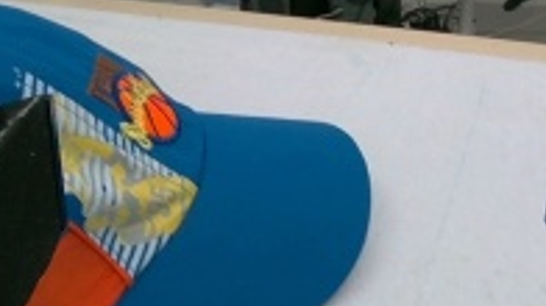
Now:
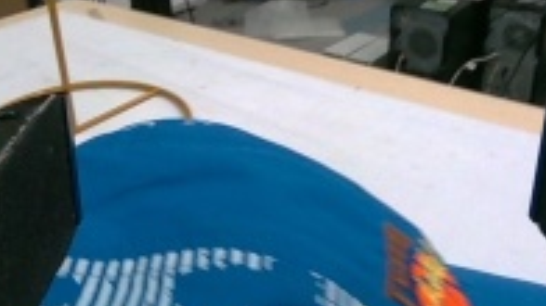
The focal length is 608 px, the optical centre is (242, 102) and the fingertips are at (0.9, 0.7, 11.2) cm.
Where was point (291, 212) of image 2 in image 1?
[5, 37]
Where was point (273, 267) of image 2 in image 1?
out of view
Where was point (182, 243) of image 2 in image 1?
out of view
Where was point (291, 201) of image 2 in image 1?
[8, 32]
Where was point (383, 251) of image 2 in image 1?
[90, 69]
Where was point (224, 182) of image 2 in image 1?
out of view
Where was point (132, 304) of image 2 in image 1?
out of view
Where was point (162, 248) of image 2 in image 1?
out of view
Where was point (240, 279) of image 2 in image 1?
out of view
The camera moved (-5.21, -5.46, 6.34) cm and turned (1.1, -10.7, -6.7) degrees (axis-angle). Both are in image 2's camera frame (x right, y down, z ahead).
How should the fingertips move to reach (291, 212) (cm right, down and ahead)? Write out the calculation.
Match in image 1: (5, 37)
Lens distortion: small
Corrected for the turn = (5, 37) rotated by (-1.1, 10.7, 6.7) degrees = (136, 32)
Shift in y = 32 − 212 = -180 px
Pixels from centre = 32 − 102 = -70 px
Depth = (focal length × move down − pixels from centre × move ahead) / shift = (608 × (-5.46) − (-70) × 6.34) / (-180) = (-3319.68 − (-443.8)) / (-180) = -2875.88 / (-180) = 16.0 cm
Right of the camera = (x − centre x) × depth / focal length = (291 − 242) × 16.0 / 608 = 1.3 cm
Down from the camera = (y − centre y) × depth / focal length = (212 − 102) × 16.0 / 608 = 2.9 cm
Offset = (right, down, depth) − fingertips = (1.3, 2.9, 16.0) − (0.9, 0.7, 11.2) = (0.4, 2.2, 4.8) cm
Between the fingers? no
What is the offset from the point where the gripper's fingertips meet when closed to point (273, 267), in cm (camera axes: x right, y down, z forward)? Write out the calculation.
Match in image 1: out of view, so can't triangulate
Depth ≈ 14.2 cm
Right of the camera = (x − centre x) × depth / focal length = (273 − 242) × 14.2 / 608 = 0.7 cm
Down from the camera = (y − centre y) × depth / focal length = (267 − 102) × 14.2 / 608 = 3.9 cm
Offset = (right, down, depth) − fingertips = (0.7, 3.9, 14.2) − (0.9, 0.7, 11.2) = (-0.2, 3.2, 3.0) cm
Between the fingers? no
